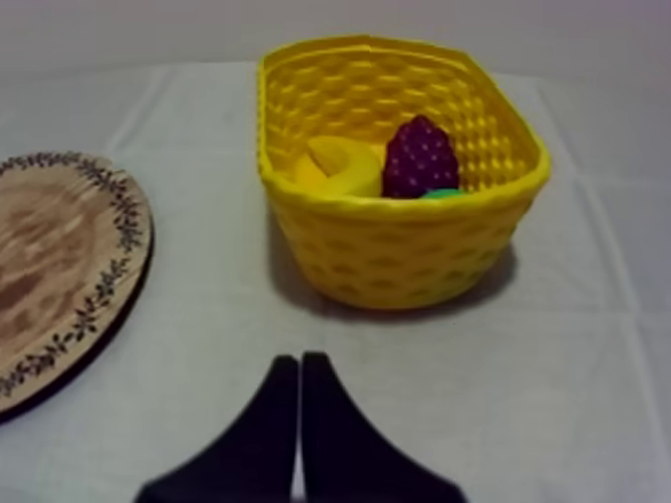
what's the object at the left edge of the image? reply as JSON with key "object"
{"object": "round wooden board with a dark leafy border"}

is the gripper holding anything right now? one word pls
No

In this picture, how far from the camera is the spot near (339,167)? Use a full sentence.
The camera sees the spot near (339,167) at a depth of 44.1cm.

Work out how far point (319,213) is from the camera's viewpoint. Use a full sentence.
The camera's distance to point (319,213) comes out to 27.2cm.

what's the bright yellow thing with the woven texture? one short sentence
It's a yellow plastic basket.

